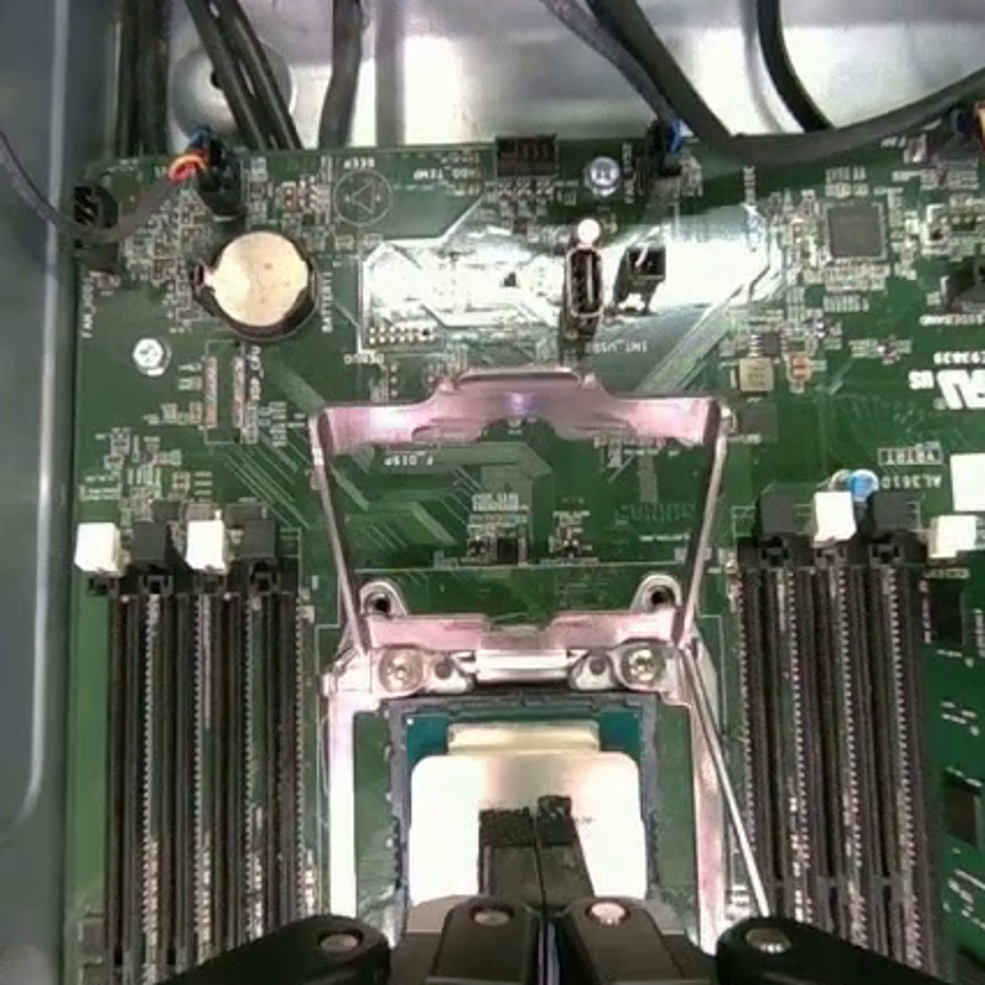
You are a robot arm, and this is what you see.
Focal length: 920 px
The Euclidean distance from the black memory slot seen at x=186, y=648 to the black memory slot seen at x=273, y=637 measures 0.017 metres.
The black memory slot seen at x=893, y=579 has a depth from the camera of 0.176 metres.
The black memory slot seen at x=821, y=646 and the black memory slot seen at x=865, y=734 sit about 0.018 metres from each other.
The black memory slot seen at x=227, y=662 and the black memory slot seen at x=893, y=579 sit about 0.130 metres from each other.
